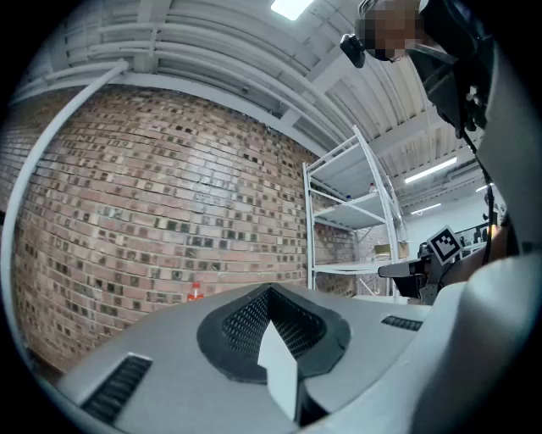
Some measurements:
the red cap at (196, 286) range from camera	41.5 centimeters
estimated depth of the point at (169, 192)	59.0 centimeters
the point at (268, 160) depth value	105.0 centimeters
